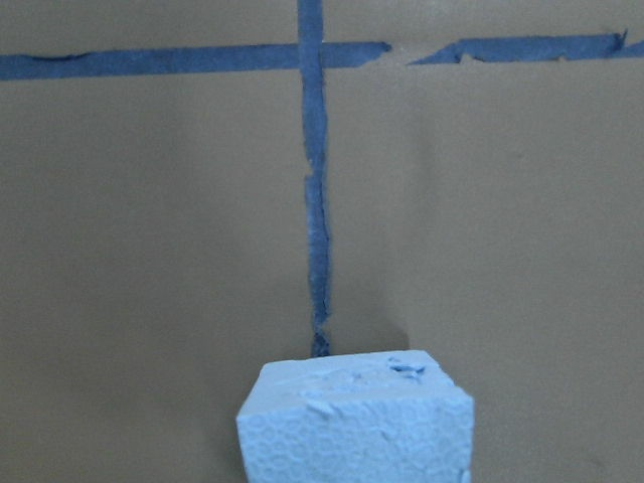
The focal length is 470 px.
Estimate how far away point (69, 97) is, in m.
0.18
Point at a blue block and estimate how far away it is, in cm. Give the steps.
Pixel: (378, 417)
Opposite edges: (237, 416), (473, 416)
Size in pixels = 473 - 237 = 236 px
True size ~ 6.3 cm
Depth = focal length * true size / size in pixels = 470 * 6.3 / 236 = 12.5 cm
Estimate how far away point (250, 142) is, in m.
0.18
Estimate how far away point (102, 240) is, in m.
0.18
